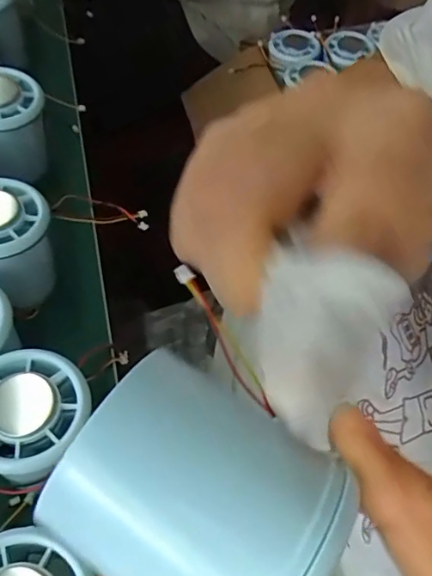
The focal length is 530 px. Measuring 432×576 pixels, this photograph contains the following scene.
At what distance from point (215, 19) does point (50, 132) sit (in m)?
0.411

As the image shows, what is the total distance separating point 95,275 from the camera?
0.342 meters

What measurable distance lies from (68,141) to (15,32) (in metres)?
0.104

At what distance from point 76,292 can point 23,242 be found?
0.070 meters

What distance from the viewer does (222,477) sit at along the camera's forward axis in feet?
0.350

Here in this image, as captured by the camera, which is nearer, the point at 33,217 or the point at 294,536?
the point at 294,536

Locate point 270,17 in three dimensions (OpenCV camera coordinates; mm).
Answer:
(72, -358, 735)

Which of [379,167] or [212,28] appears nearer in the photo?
[379,167]

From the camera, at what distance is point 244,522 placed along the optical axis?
0.102 meters

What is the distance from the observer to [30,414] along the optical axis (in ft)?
0.718

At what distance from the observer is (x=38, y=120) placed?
33.3cm

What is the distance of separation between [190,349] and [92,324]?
0.534 feet

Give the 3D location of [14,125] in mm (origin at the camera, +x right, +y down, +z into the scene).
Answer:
(-124, -99, 325)

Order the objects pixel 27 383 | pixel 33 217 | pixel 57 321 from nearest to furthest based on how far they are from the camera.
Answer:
pixel 27 383
pixel 33 217
pixel 57 321

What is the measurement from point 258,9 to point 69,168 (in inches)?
17.49

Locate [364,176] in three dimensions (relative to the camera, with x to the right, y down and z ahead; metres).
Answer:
(0.033, -0.024, 0.120)

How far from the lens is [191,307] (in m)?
0.492

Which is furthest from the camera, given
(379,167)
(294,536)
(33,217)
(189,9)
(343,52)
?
(189,9)

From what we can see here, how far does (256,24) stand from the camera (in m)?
0.732

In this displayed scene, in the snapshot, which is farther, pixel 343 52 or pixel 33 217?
pixel 343 52

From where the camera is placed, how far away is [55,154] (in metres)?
0.412

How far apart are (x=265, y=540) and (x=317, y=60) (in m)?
0.589

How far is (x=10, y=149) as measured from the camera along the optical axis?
0.339 metres
